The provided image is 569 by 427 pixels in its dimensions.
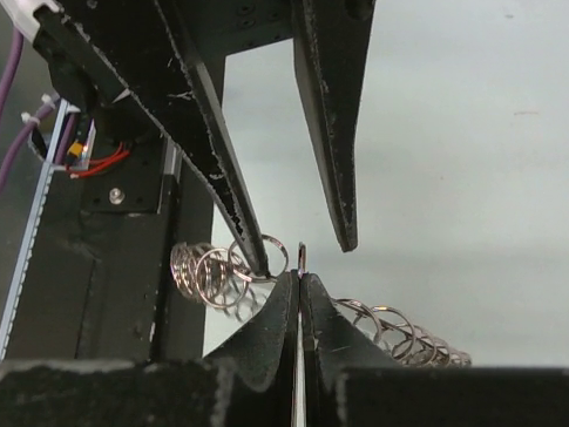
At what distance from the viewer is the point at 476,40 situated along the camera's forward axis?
20.21 inches

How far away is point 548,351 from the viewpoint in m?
0.357

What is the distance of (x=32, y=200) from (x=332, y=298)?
0.298m

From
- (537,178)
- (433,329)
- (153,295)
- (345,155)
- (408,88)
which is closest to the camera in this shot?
(345,155)

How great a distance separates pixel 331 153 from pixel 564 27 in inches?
20.86

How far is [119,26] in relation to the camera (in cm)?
10.6

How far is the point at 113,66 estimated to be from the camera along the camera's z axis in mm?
111

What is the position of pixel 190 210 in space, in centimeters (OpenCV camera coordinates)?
(-8.8, -0.2, 43.8)

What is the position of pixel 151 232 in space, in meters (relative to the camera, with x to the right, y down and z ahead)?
(-0.119, 0.018, 0.420)

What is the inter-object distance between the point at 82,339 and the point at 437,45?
1.526 ft

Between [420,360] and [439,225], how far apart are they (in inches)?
4.91

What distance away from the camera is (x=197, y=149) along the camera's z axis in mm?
128

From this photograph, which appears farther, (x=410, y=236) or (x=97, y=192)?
(x=97, y=192)

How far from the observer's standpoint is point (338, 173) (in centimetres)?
13.9

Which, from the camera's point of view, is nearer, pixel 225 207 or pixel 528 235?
pixel 225 207

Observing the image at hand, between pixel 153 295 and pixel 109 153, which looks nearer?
pixel 153 295

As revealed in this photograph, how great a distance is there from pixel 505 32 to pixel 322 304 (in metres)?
0.526

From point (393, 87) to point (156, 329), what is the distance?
337 mm

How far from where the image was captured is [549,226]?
16.01 inches

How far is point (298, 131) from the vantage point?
0.467m

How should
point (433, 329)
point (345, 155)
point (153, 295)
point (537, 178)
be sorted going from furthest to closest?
1. point (537, 178)
2. point (153, 295)
3. point (433, 329)
4. point (345, 155)

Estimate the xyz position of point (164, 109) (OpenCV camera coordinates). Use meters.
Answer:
(-0.031, -0.027, 0.120)

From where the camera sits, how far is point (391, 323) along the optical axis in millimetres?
371
